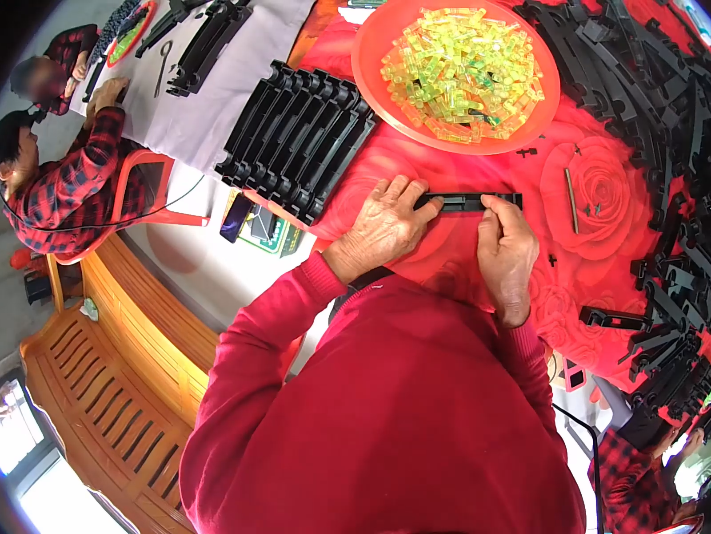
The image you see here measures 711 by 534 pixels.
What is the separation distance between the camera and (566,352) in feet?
1.16

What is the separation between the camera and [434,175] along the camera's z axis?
338mm

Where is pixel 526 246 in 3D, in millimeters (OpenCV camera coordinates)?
(173, -22, 238)

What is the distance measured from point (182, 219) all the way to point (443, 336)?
4.191ft

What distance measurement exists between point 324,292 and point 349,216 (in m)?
0.12

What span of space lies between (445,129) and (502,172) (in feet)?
0.32

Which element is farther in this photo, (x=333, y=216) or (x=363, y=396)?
(x=333, y=216)

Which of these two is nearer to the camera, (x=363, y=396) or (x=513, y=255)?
(x=363, y=396)

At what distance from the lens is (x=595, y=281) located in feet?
1.04

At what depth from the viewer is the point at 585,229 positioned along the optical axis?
303 millimetres

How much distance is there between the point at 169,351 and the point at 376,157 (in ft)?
3.42

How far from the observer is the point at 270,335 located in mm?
304

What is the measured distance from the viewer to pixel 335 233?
379 mm

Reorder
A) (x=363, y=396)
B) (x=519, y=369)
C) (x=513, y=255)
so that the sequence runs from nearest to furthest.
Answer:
1. (x=363, y=396)
2. (x=513, y=255)
3. (x=519, y=369)

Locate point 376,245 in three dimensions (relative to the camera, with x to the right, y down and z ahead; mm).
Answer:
(24, -24, 308)

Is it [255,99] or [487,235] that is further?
[255,99]

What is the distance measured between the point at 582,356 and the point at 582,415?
1.00 meters

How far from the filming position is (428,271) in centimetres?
36.7

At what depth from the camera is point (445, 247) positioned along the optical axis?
355mm

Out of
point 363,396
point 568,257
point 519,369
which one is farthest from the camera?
point 568,257

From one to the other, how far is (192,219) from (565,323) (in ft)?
4.48

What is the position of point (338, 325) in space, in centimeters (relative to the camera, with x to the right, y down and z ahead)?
(-2.6, 8.6, 40.0)

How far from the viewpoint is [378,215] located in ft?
0.99
